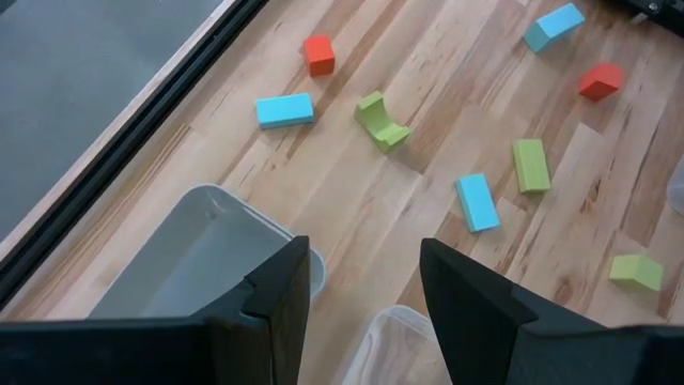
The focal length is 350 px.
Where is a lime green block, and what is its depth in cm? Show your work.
Pixel: (635, 268)
Edges: (634, 287), (638, 254)
Span in pixels = √((638 - 634)² + (287 - 254)²) = 33 px
True span ≈ 3.5 cm
Depth = focal length · true span / span in pixels = 350 · 3.5 / 33 = 37.1 cm
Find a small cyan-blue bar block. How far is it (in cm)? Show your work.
Pixel: (281, 110)
Edges: (257, 115), (313, 106)
Span in pixels = √((313 - 257)² + (115 - 106)²) = 57 px
True span ≈ 6.2 cm
Depth = focal length · true span / span in pixels = 350 · 6.2 / 57 = 38.1 cm
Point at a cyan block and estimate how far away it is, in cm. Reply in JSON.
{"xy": [554, 25], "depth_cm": 42.4}
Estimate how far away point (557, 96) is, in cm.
43.6
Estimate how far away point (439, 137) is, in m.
0.408
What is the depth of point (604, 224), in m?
0.401
